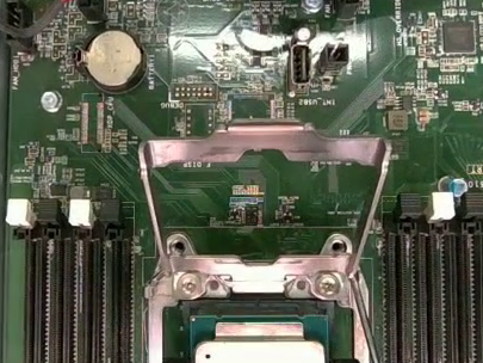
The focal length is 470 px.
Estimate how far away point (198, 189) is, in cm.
16.7
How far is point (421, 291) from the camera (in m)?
0.159
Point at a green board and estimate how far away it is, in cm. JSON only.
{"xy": [425, 84], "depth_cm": 16.7}
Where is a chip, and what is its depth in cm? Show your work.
Position in the image: (459, 40)
Endpoints: (443, 37), (475, 37)
Size in the image = 475 - 443 = 32 px
Real size: about 1.1 cm
Distance = focal length * real size / size in the image = 470 * 1.1 / 32 = 16.2 cm
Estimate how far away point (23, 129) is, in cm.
17.1
